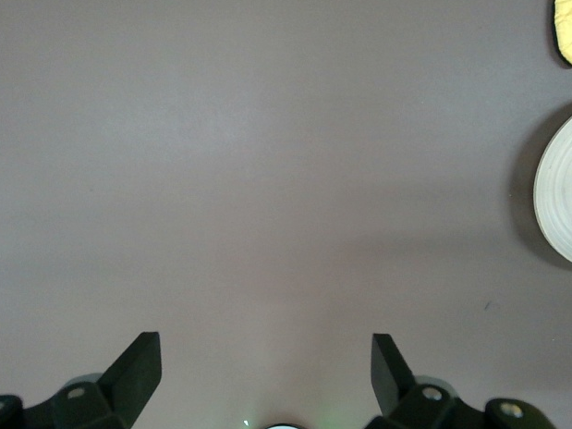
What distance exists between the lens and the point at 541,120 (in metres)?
0.582

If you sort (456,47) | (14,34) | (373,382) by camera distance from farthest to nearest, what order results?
(14,34), (456,47), (373,382)

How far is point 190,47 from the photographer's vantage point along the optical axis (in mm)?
597

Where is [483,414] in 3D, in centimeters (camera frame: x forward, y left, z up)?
(9.9, -5.6, -5.7)

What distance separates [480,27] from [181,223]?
593 mm

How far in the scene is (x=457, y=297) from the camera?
0.641 metres

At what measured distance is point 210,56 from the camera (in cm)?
59.7

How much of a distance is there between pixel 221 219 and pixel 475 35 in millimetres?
516

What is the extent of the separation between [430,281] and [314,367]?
27.2 centimetres

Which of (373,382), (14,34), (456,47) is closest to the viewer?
(373,382)

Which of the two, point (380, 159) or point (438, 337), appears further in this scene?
point (438, 337)

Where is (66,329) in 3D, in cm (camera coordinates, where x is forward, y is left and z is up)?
(70.4, 43.6, -22.8)

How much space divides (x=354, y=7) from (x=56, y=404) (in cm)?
63.1

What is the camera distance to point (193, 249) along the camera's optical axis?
2.156 feet

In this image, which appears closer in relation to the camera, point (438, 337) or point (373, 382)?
point (373, 382)

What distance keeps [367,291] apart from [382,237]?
0.344 feet

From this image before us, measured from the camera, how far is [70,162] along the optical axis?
64.6cm

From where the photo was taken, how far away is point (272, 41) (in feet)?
1.922

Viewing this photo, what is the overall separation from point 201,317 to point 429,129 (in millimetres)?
529

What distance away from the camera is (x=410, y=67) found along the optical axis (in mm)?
580

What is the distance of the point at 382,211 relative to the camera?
0.622 meters

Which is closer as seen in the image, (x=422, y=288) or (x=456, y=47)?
(x=456, y=47)

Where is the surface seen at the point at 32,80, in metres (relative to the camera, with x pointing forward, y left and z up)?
(0.625, 0.441, 0.233)
